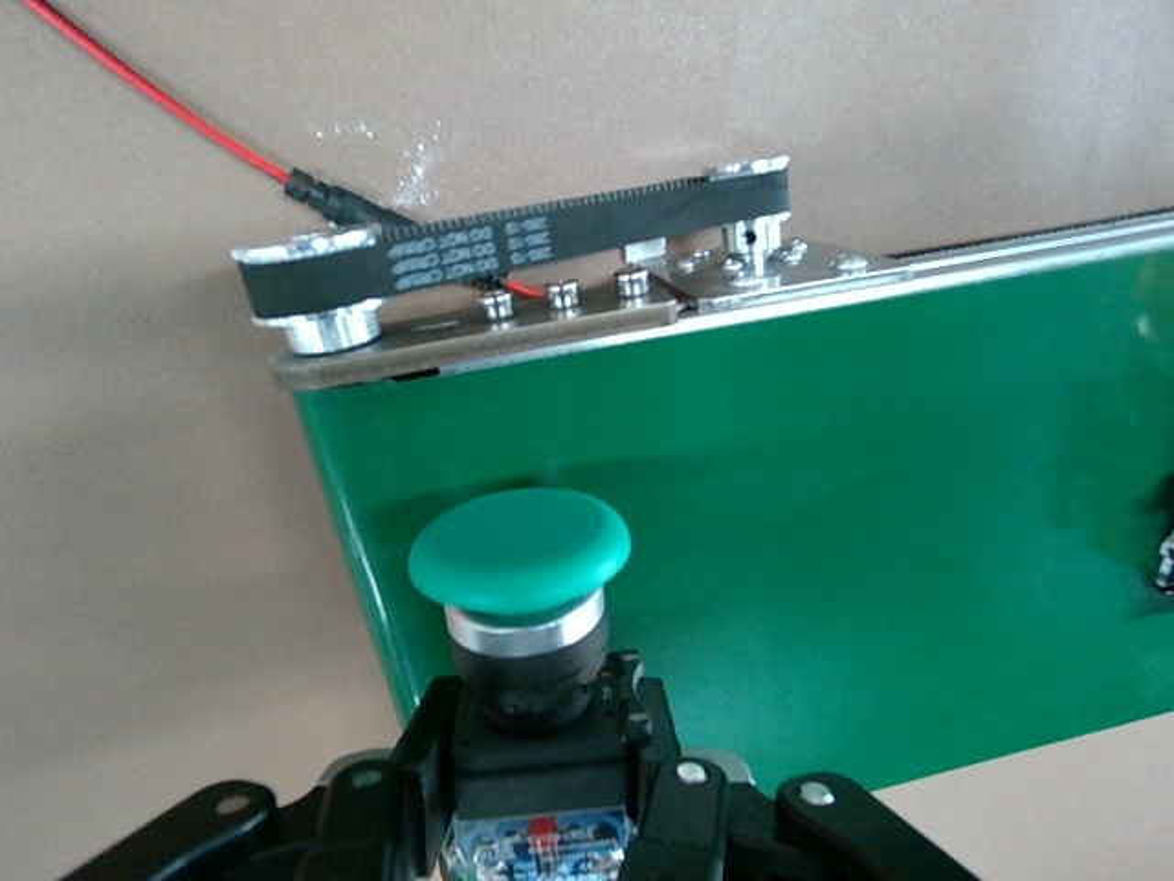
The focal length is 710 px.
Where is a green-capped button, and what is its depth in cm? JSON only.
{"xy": [520, 551], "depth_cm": 12.3}
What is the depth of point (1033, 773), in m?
0.335
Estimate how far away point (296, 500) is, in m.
0.217
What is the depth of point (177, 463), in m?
0.206
